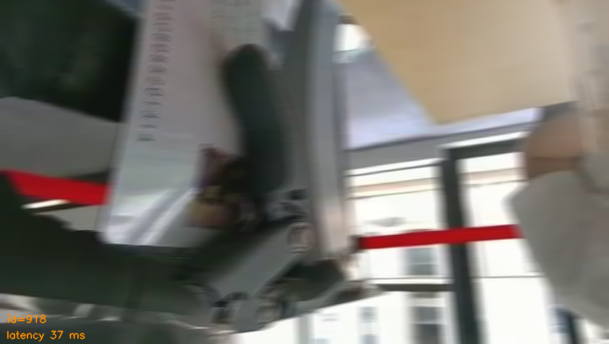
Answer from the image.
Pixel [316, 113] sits 128 centimetres from the camera.
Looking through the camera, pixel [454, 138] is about 308 centimetres away.
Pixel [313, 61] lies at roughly 129 centimetres from the camera.
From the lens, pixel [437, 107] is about 51 centimetres away.
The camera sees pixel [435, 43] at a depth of 37 centimetres.
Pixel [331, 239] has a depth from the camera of 122 centimetres.
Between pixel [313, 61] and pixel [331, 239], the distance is 54 centimetres.
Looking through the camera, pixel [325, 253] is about 117 centimetres away.
